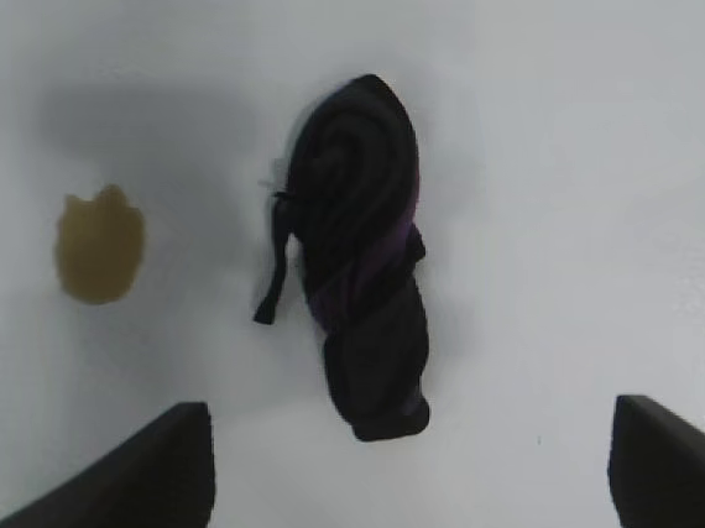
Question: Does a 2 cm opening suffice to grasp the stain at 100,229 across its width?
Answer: No

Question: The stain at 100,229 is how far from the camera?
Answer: 26 cm

